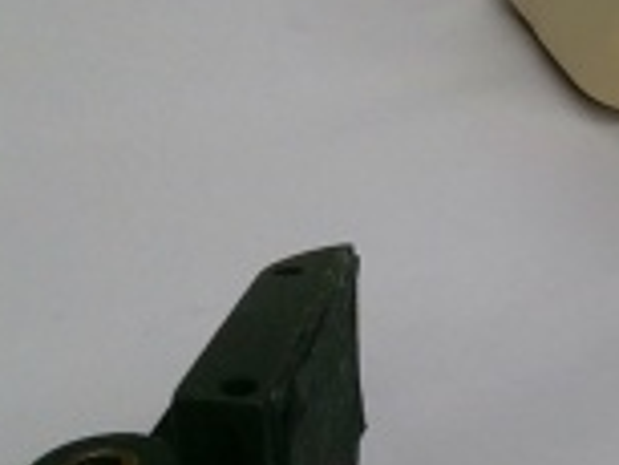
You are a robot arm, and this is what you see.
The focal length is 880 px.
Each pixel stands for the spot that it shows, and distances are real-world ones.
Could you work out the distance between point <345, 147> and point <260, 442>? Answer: 0.173 m
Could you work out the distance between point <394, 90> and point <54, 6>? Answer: 0.093 m
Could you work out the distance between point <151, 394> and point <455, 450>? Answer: 0.064 m
